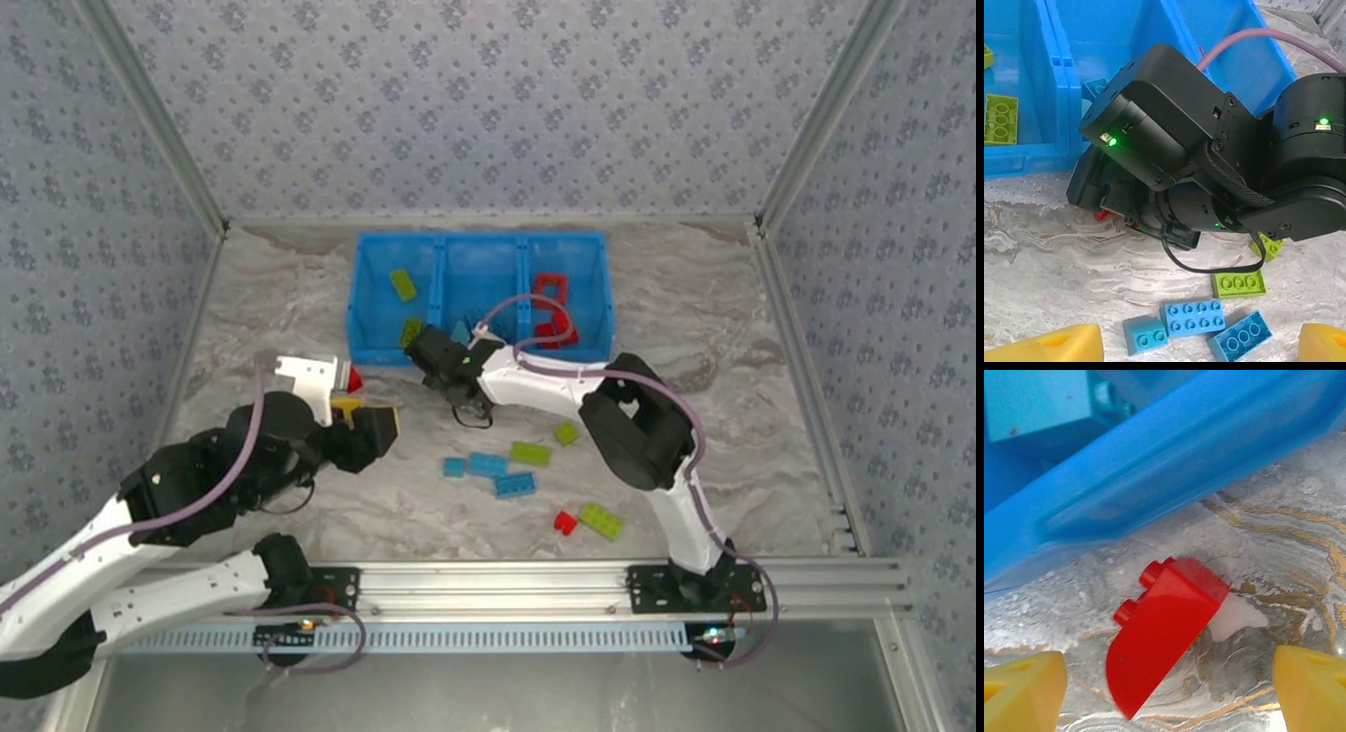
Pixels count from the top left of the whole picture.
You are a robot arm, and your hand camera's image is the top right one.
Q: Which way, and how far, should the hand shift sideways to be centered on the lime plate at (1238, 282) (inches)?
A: Approximately 1.8 inches right.
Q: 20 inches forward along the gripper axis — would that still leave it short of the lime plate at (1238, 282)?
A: No.
